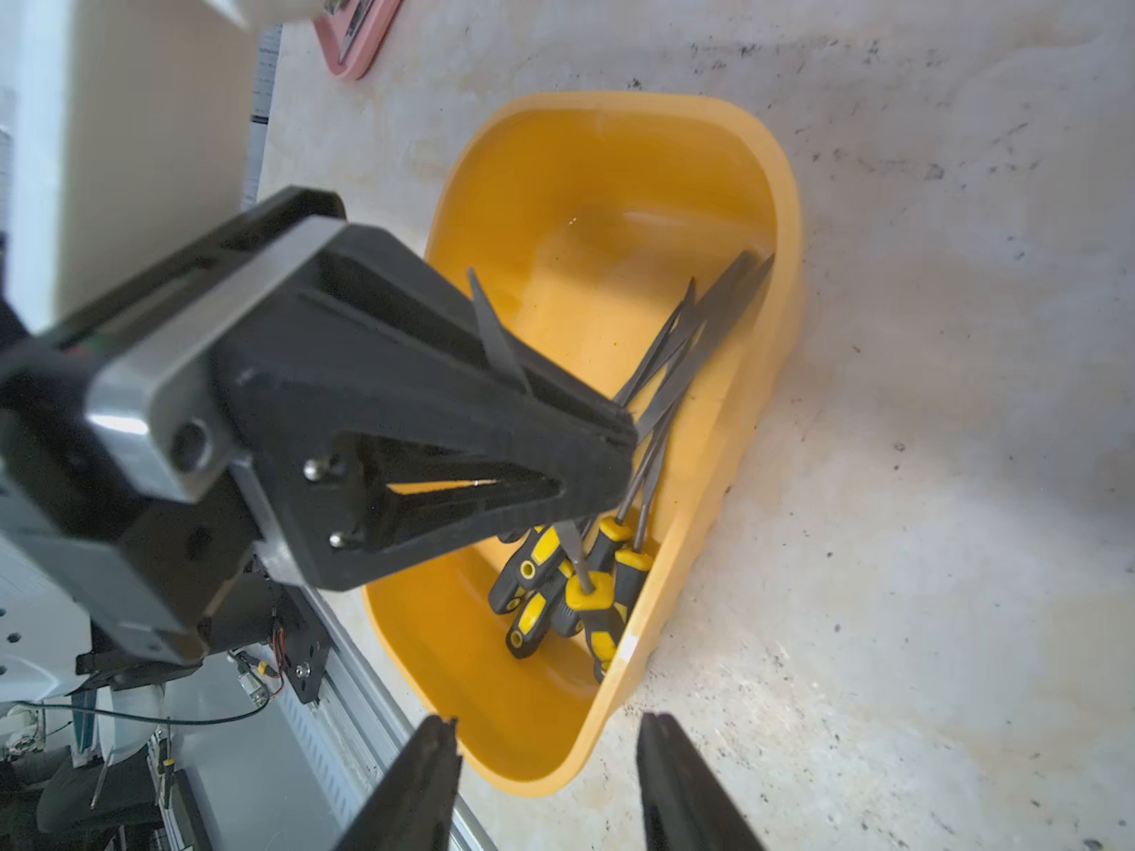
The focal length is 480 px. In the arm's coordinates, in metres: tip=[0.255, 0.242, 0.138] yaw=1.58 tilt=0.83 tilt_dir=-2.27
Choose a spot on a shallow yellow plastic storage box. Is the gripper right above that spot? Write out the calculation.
Shallow yellow plastic storage box: at (785, 221)
Where the gripper would land: (754, 585)
Offset right in the image: about 0.030 m
Offset up in the image: about 0.106 m
Image right, in the arm's axes = (cos(yaw), sin(yaw)) = (cos(1.58), sin(1.58)) = (-0.009, 1.000)
Image up, in the arm's axes = (-sin(yaw), cos(yaw)) = (-1.000, -0.009)
Move = offset right * image right + offset up * image up = 0.030 * (-0.009, 1.000) + 0.106 * (-1.000, -0.009) = (-0.106, 0.029) m
Target = tip + move = (0.255, 0.242) + (-0.106, 0.029) = (0.149, 0.271) m
Distance to move = sqrt((-0.106)^2 + 0.029^2) = 0.110 m
Lined up (within 0.02 m)? 0.110 >= 0.02, so no
